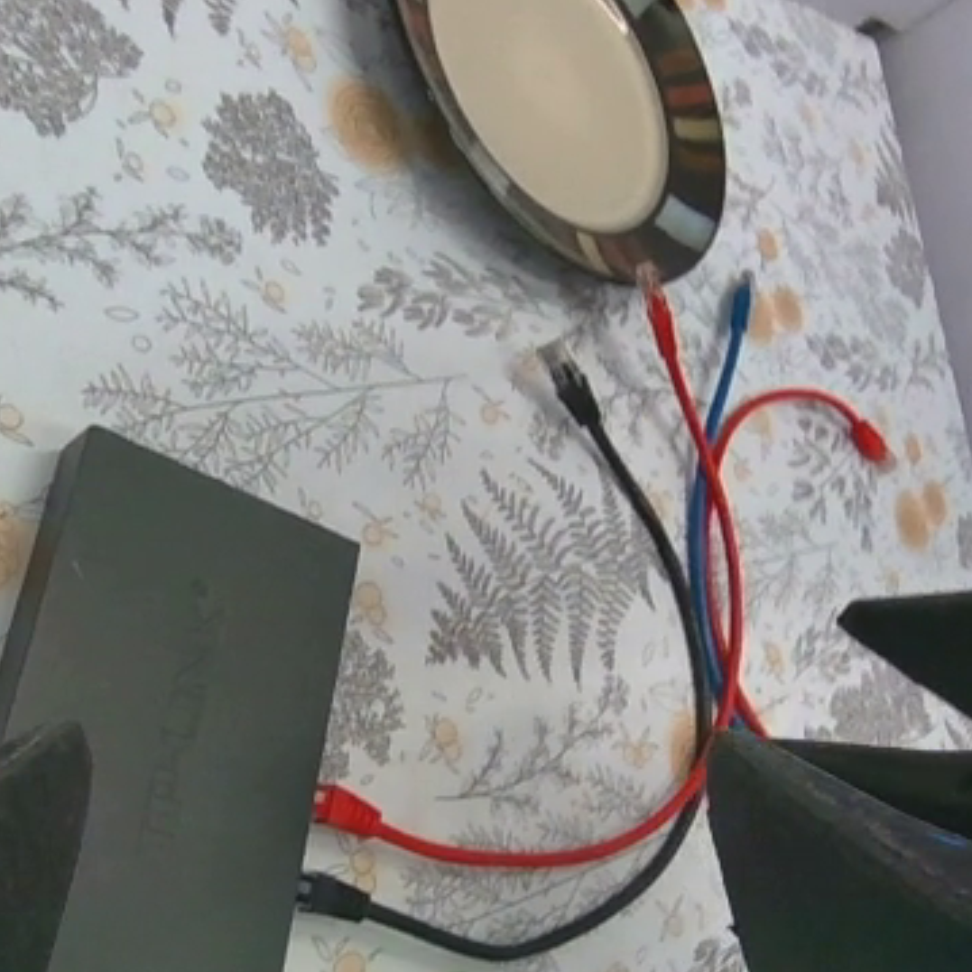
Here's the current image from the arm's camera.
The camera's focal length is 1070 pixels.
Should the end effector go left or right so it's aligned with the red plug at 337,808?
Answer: left
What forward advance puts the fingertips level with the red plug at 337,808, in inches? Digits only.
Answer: 3.8
